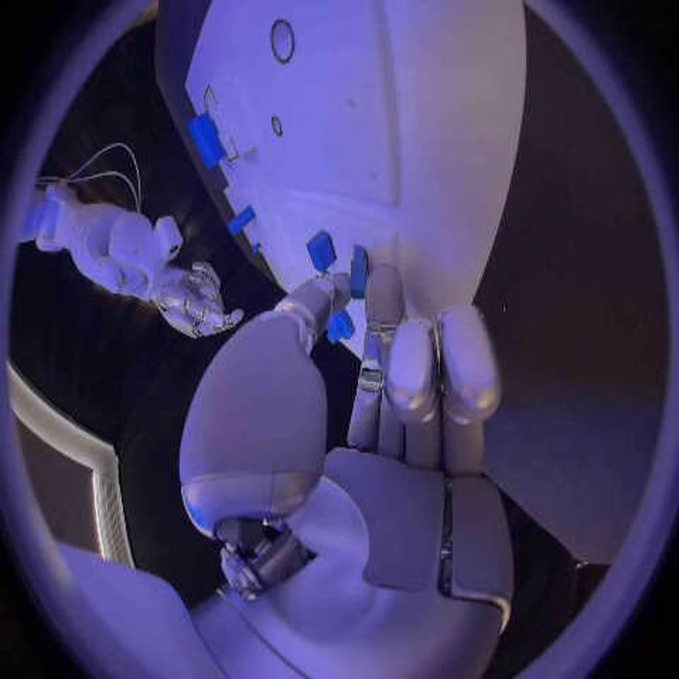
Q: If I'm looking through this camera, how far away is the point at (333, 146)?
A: 87 millimetres.
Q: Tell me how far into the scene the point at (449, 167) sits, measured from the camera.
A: 62 millimetres.
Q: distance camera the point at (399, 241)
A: 106 millimetres.
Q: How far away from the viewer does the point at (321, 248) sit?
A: 142 millimetres.
